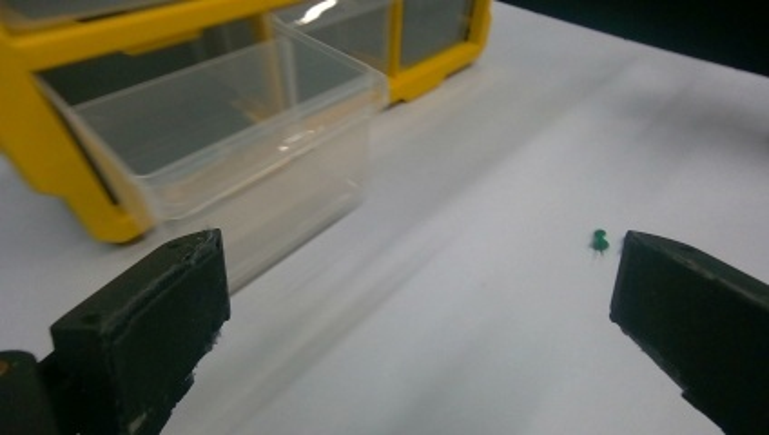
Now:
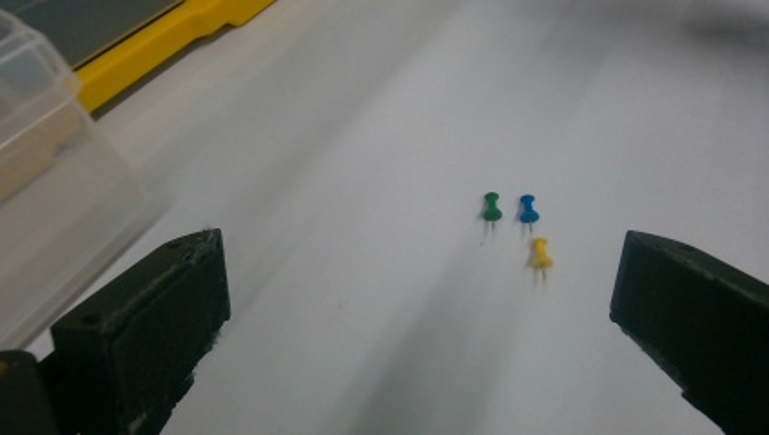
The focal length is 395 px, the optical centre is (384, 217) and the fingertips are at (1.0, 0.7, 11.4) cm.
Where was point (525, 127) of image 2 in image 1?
[626, 190]
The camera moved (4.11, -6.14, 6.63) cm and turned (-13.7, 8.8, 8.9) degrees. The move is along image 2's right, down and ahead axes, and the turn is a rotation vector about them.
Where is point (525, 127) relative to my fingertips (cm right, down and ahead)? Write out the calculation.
Match in image 1: (626, 190)
Lens distortion: small
Without the rotation = (626, 190) rotated by (13.7, -8.8, -8.9) degrees = (546, 65)
Parallax in y = 65 − 127 = -62 px
Pixels from centre = 65 − 217 = -152 px
Depth = (focal length × move down − pixels from centre × move ahead) / parallax = (395 × (-6.14) − (-152) × 6.63) / (-62) = (-2425.3 − (-1007.76)) / (-62) = -1417.54 / (-62) = 22.9 cm
Right of the camera = (x − centre x) × depth / focal length = (525 − 384) × 22.9 / 395 = 8.2 cm
Down from the camera = (y − centre y) × depth / focal length = (127 − 217) × 22.9 / 395 = -5.2 cm
From the fingertips = (right, down, depth) − fingertips = (8.2, -5.2, 22.9) − (1.0, 0.7, 11.4) = (7.2, -5.9, 11.5) cm
Between the fingers? no
